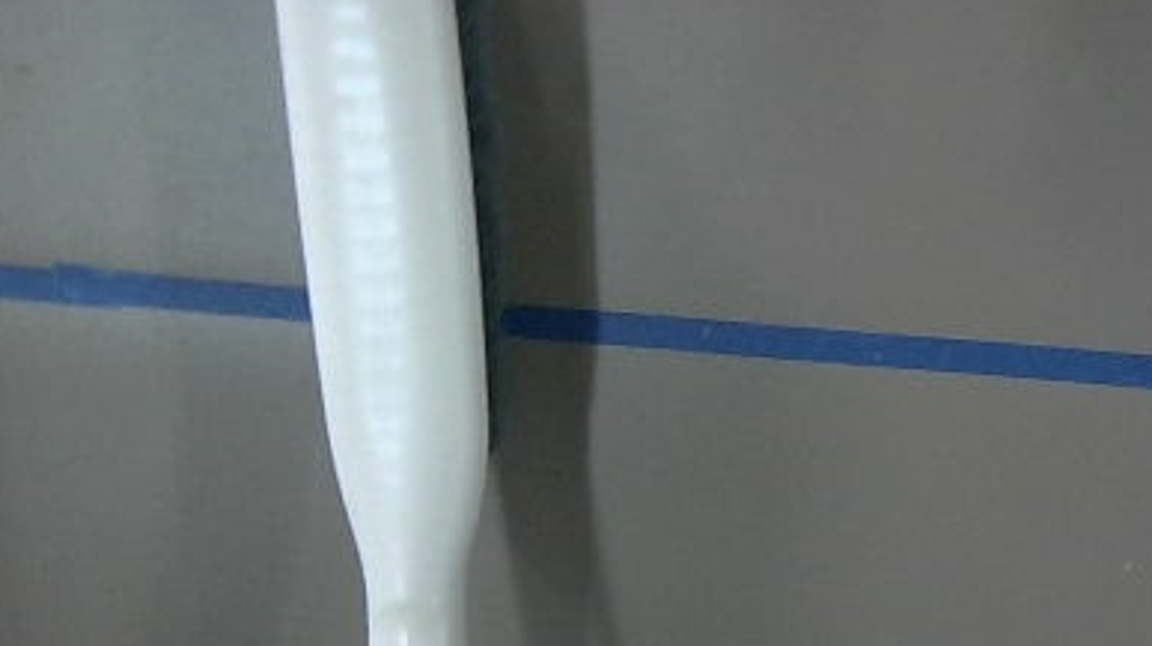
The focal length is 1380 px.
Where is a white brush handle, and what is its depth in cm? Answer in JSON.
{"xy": [364, 4], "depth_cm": 29.2}
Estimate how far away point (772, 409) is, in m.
0.380
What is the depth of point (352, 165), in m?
0.304
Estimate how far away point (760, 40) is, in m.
0.351
